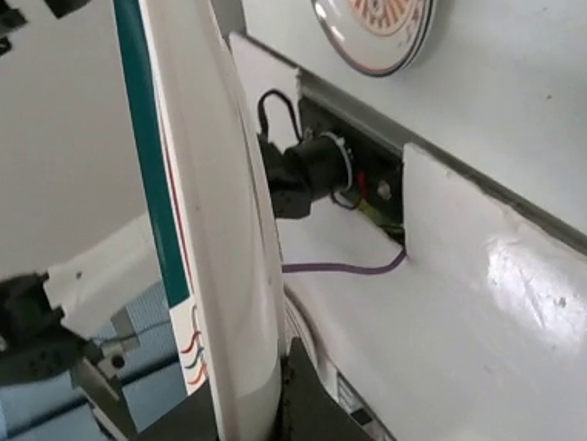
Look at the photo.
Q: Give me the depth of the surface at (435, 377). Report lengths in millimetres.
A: 658
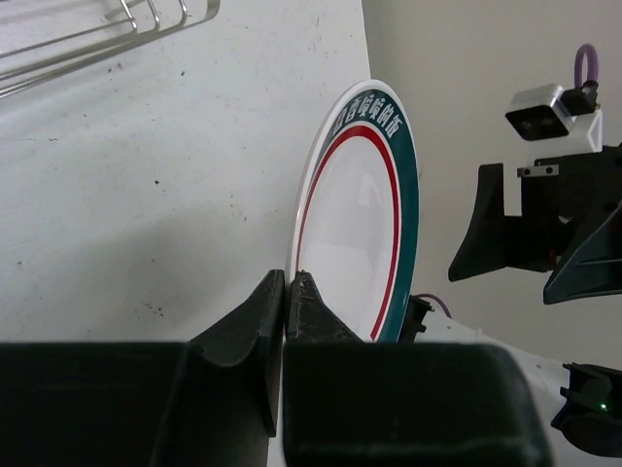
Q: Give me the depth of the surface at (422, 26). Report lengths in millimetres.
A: 719
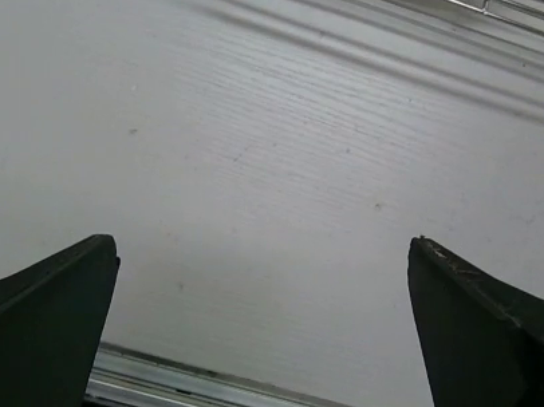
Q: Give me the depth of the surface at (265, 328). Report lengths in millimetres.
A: 345
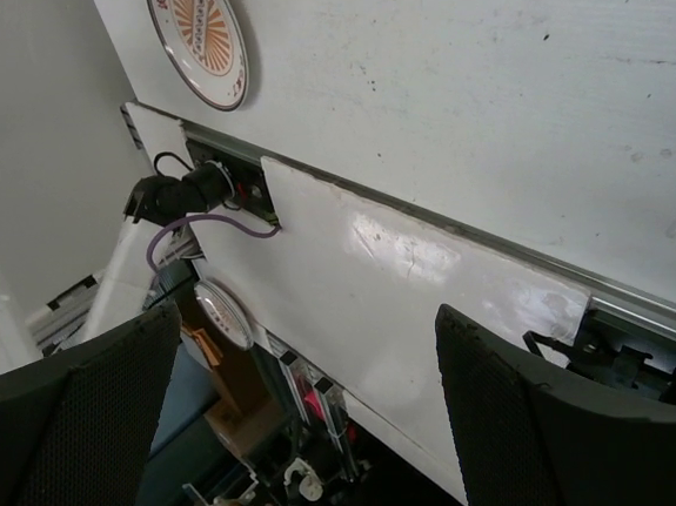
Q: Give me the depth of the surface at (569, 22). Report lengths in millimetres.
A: 266
